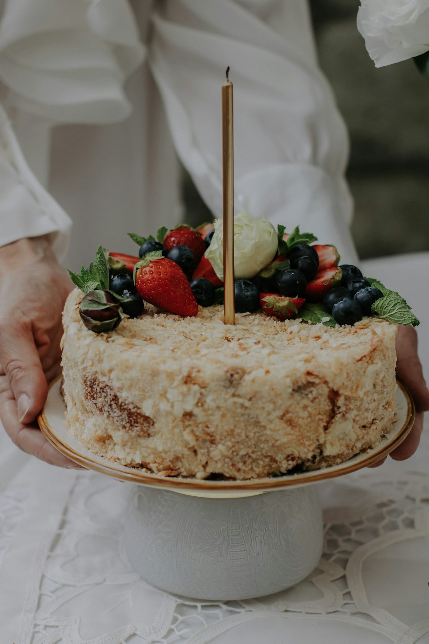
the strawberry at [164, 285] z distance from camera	21.0 in.
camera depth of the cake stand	21.0 in.
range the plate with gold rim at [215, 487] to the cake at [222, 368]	2.4 in.
